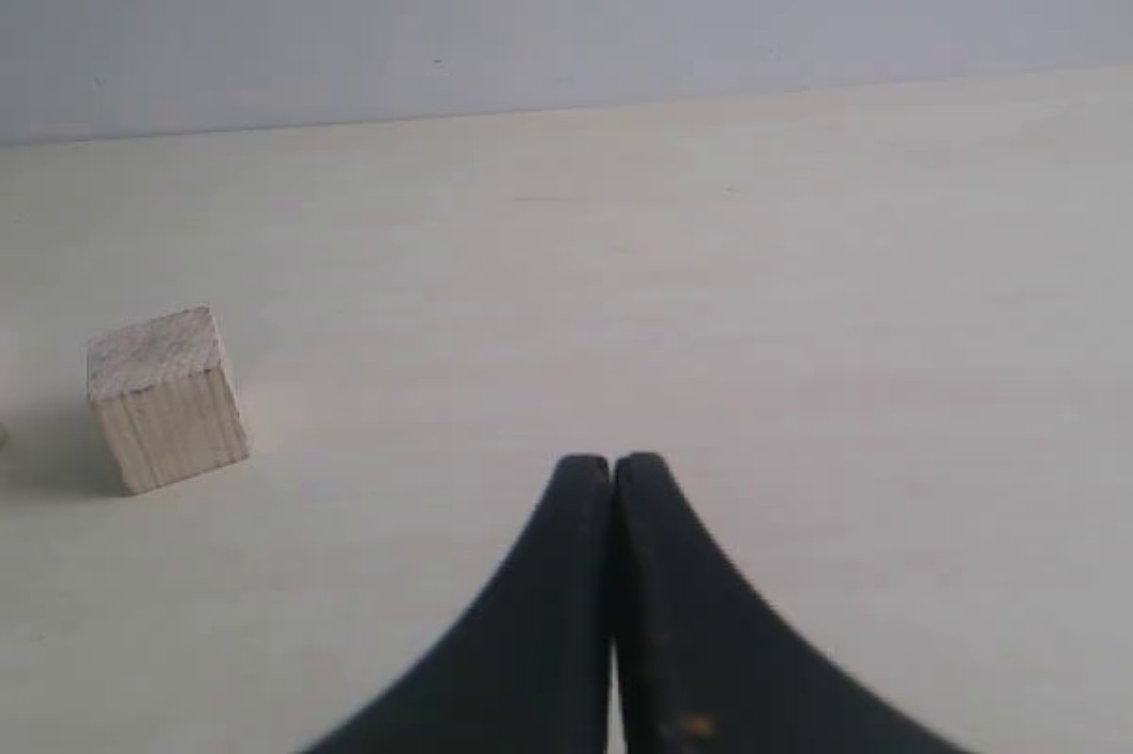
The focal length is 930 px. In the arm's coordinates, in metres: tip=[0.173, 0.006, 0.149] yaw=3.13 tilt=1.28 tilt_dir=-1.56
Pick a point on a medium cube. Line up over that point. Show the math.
Medium cube: pixel (168, 396)
Going straight down, the gripper lands: below the picture
Error right in the picture: about -0.179 m
Error up in the picture: about 0.190 m
Picture right, in the arm's axes = (cos(yaw), sin(yaw)) = (cos(3.13), sin(3.13)) = (-1.000, 0.012)
Picture up, in the arm's axes = (-sin(yaw), cos(yaw)) = (-0.012, -1.000)
Move = error right * picture right + error up * picture up = -0.179 * (-1.000, 0.012) + 0.190 * (-0.012, -1.000) = (0.177, -0.192) m
New position = tip + move = (0.173, 0.006) + (0.177, -0.192) = (0.350, -0.186) m
Length of the move = sqrt(0.177^2 + (-0.192)^2) = 0.261 m
Already lined up (within 0.02 m)? 0.261 >= 0.02, so no
